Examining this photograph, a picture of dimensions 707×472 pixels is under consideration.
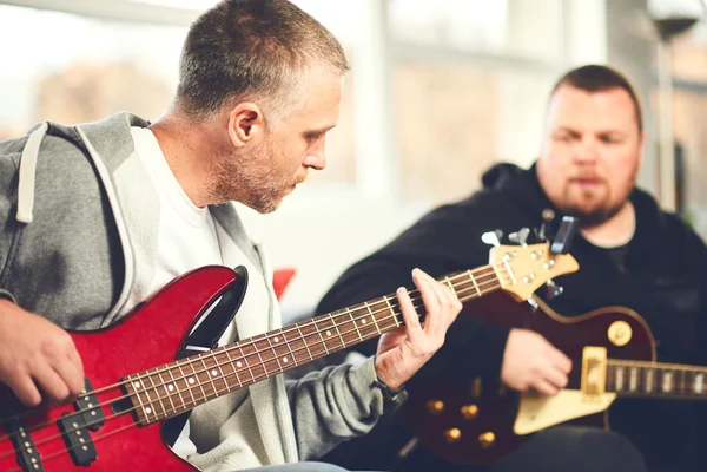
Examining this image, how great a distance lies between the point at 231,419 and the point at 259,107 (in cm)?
49

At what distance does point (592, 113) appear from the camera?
7.42 ft

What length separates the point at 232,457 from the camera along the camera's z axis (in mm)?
1372

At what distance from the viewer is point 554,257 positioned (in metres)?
1.72

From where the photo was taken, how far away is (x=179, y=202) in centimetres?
137

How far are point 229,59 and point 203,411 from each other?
555 millimetres

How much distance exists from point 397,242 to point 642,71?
8.58 feet

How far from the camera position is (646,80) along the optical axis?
13.8ft

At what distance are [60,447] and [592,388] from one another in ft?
4.08

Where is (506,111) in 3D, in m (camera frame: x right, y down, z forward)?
(0.69, -0.56, 4.08)

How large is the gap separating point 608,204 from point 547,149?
0.67 ft

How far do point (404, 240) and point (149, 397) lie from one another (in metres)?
0.97

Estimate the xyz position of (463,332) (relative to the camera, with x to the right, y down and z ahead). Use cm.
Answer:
(24, 21, 193)

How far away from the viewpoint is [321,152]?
1.46 meters

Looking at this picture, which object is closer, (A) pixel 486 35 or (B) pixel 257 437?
(B) pixel 257 437

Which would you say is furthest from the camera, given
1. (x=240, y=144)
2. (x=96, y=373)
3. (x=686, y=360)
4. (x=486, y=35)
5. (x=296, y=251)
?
(x=486, y=35)

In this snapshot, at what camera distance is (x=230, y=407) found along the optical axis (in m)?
1.45

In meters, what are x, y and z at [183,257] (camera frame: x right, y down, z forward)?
(-0.26, 0.03, 1.39)

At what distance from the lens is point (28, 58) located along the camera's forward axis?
7.95 ft

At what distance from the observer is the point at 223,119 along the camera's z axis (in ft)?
4.51

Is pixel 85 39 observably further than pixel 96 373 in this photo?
Yes

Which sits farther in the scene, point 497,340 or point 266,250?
point 497,340

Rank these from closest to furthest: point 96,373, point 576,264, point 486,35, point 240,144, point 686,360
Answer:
point 96,373 → point 240,144 → point 576,264 → point 686,360 → point 486,35
